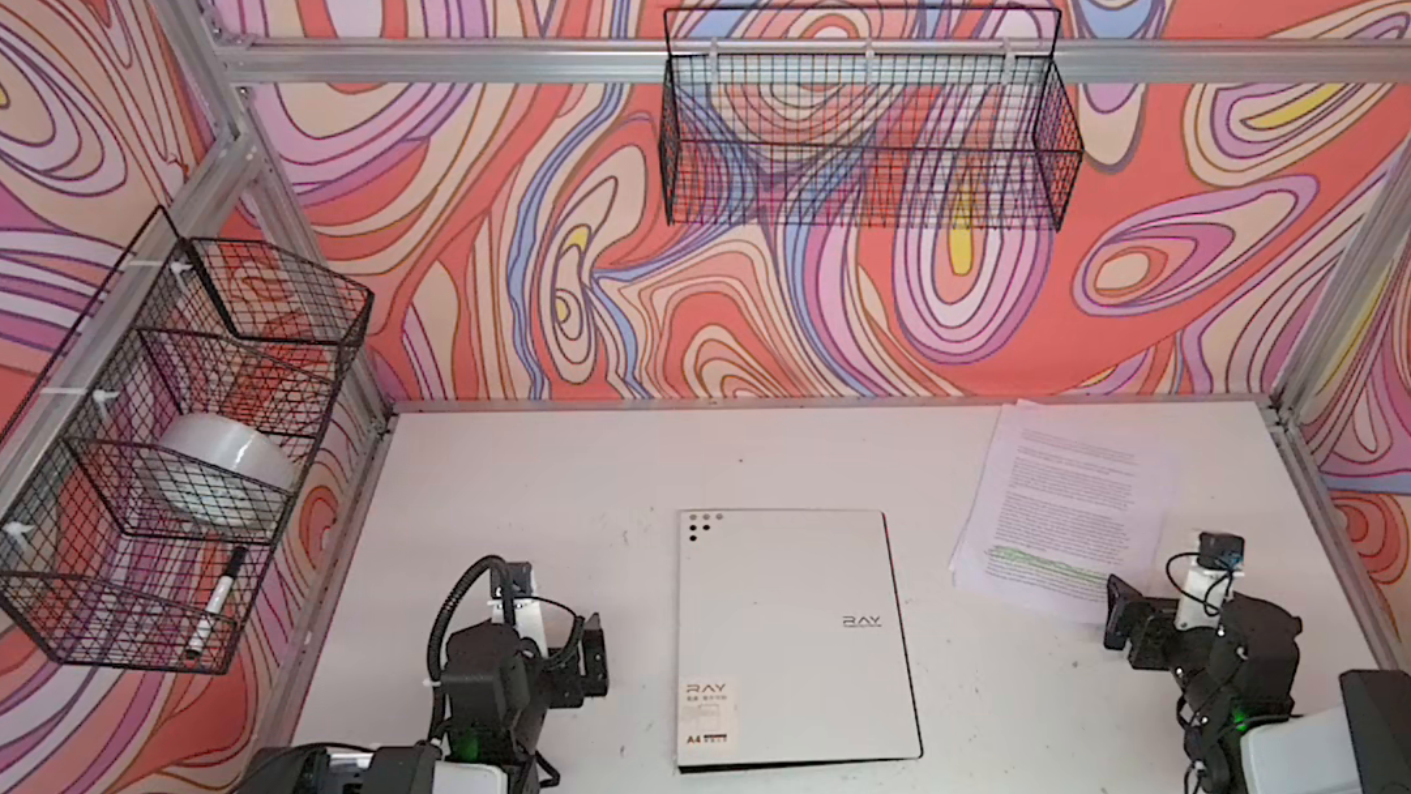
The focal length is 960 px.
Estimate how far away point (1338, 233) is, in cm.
110.3
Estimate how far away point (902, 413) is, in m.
1.27
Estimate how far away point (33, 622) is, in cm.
66.0
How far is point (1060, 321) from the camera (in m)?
1.20
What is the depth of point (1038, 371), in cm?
125.9
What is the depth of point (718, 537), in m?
1.09
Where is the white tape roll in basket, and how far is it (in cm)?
(216, 448), 74.7 cm
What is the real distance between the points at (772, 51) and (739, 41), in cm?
4.9
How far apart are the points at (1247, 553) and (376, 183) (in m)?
0.95
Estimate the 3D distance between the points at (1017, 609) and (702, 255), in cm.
54.3
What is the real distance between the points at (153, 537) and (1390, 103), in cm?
122.3
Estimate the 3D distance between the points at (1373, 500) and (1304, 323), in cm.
24.6
